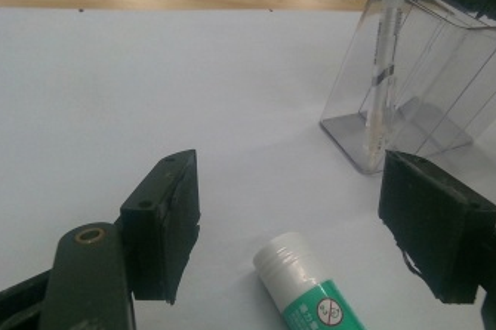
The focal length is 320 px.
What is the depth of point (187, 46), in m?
0.288
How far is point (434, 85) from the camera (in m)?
0.162
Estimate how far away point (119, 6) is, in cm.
35.9
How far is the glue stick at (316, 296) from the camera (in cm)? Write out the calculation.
Actual span ≈ 2.4 cm
Edge pixels: (285, 318), (334, 285)
Span in the image = sqrt((334 - 285)^2 + (318 - 285)^2) = 59 px
Distance from the camera = focal length * actual span / span in the image = 320 * 2.4 / 59 = 13.0 cm
